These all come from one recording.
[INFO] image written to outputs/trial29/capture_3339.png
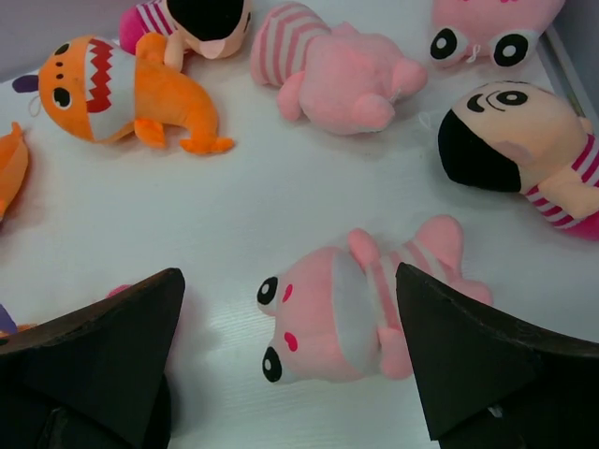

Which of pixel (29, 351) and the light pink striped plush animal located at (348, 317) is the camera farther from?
the light pink striped plush animal located at (348, 317)

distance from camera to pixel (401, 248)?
roughly 32.1 centimeters

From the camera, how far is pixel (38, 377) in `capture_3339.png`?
roughly 6.8 centimeters

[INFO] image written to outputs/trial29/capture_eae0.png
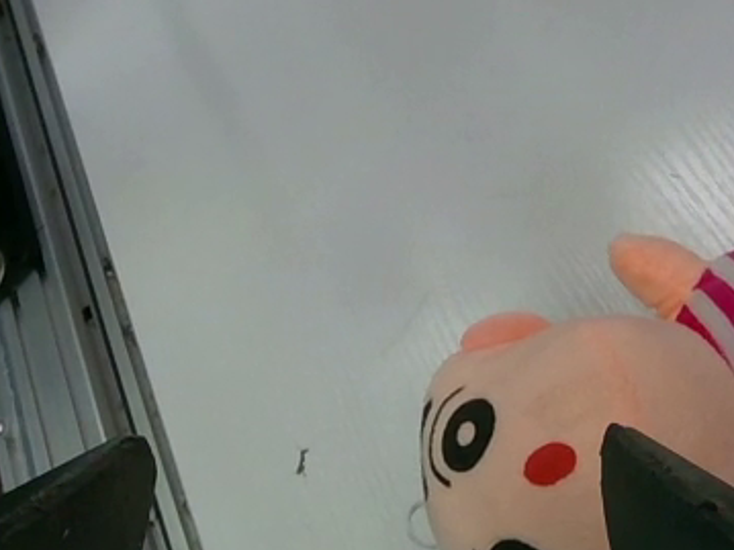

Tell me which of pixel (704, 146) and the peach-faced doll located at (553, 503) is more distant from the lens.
pixel (704, 146)

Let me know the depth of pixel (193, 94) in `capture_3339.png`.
roughly 42.0 centimeters

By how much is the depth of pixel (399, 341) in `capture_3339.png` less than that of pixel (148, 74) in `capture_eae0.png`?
22.2 centimeters

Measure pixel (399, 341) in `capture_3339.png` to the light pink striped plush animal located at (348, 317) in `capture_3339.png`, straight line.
roughly 4.3 centimeters

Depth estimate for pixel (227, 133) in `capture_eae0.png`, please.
roughly 45.1 centimeters

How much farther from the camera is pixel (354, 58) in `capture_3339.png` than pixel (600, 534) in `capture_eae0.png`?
14.7 centimeters

